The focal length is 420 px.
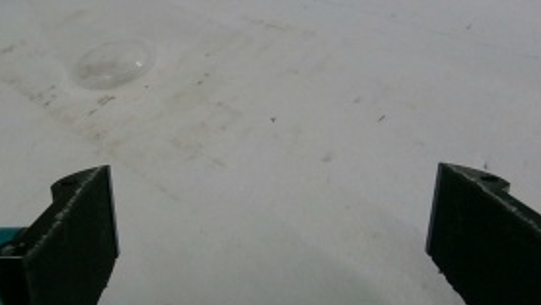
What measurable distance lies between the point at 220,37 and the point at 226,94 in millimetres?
53

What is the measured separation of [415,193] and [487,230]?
0.069 m

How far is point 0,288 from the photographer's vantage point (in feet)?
0.198

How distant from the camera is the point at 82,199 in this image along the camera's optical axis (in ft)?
0.265

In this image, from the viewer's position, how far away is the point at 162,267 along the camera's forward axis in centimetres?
13.3

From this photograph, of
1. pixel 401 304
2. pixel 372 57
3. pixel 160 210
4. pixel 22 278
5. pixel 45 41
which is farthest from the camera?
pixel 45 41

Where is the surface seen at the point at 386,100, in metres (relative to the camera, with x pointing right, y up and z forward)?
(0.049, 0.022, 0.189)

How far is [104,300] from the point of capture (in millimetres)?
125

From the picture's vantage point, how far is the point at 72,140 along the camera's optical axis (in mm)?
179

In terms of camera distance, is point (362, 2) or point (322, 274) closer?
point (322, 274)

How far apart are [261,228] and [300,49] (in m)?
0.113

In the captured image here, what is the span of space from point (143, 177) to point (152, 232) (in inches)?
1.07

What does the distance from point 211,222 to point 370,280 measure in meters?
0.055

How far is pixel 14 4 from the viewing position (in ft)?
0.943

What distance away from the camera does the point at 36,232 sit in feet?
0.223

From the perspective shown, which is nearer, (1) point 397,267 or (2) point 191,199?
(1) point 397,267

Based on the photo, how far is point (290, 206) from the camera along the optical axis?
0.149m

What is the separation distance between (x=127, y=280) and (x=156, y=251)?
0.013m

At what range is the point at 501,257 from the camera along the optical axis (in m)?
0.080

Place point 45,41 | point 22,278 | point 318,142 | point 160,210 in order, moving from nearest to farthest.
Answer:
point 22,278, point 160,210, point 318,142, point 45,41

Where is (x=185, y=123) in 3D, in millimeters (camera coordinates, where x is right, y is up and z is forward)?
(-38, 13, 184)

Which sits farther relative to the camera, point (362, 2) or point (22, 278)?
point (362, 2)

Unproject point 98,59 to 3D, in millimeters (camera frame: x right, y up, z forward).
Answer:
(-95, 51, 226)
